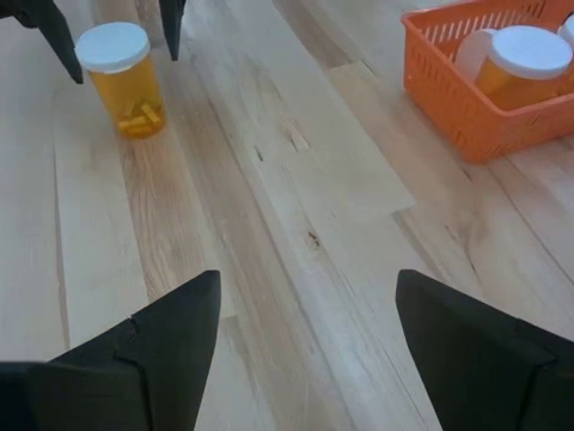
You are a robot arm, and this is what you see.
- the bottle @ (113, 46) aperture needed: 3.9 centimetres.
